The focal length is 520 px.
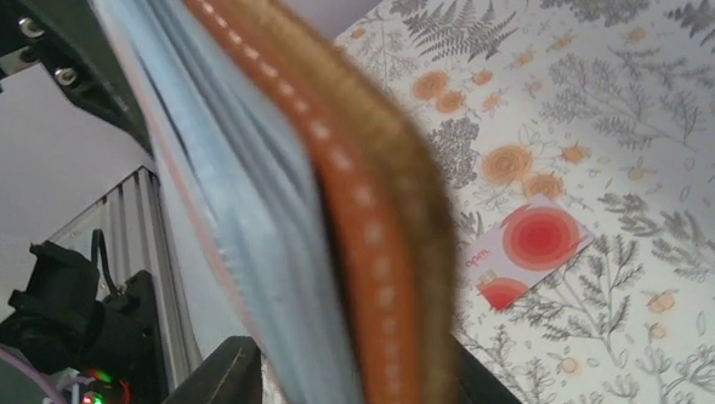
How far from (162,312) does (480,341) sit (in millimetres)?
339

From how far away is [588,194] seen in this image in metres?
0.39

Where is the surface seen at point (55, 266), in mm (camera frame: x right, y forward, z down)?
(-257, 434, 55)

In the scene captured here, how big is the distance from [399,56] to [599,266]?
1.117 feet

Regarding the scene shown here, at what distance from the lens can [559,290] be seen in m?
0.36

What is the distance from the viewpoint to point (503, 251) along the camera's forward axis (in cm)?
39.9

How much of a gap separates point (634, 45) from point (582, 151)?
0.12m

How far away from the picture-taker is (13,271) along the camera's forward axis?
39.8cm

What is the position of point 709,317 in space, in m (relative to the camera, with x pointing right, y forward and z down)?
(0.205, 0.313, 0.067)

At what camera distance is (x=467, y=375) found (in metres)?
0.08

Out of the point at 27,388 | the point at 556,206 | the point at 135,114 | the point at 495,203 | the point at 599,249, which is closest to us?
the point at 135,114

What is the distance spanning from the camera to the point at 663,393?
11.94 inches

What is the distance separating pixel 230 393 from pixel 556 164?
1.284ft

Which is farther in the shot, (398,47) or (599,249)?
(398,47)

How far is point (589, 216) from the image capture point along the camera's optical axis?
1.255ft

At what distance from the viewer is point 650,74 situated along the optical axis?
0.42m

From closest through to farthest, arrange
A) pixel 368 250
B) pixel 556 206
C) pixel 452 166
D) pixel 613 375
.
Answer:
pixel 368 250 < pixel 613 375 < pixel 556 206 < pixel 452 166

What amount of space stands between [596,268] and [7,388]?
63.3cm

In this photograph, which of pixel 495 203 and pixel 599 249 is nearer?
pixel 599 249

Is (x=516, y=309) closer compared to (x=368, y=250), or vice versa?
(x=368, y=250)

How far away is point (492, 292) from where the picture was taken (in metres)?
0.38

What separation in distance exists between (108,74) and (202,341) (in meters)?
0.42

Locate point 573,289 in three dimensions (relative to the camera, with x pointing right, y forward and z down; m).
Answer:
(0.145, 0.359, 0.058)
